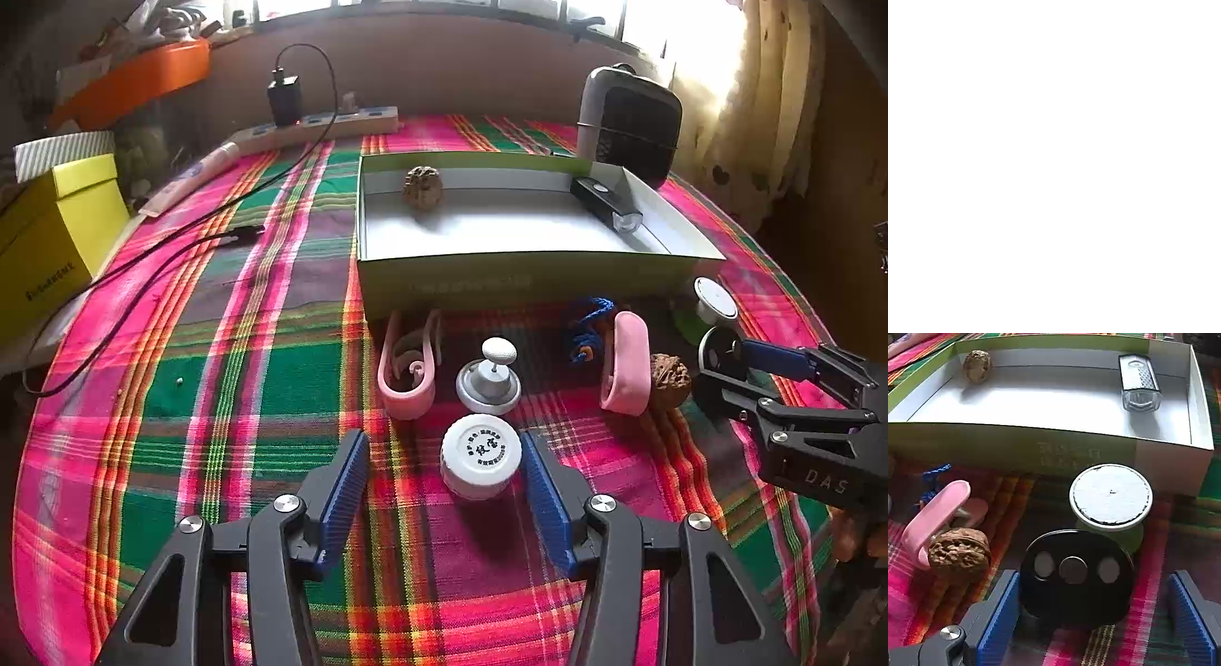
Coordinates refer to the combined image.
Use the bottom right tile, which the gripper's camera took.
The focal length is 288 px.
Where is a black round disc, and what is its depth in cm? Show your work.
Location: (1077, 580)
Endpoints: (1020, 574), (1133, 583)
Size in pixels = √((1133 − 1020)² + (583 − 574)²) = 113 px
Actual size ≈ 4.5 cm
Distance = focal length × actual size ÷ size in pixels = 288 × 4.5 ÷ 113 = 11.5 cm
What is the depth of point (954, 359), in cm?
25.3
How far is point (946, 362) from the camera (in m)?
0.244
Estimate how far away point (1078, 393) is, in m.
0.220
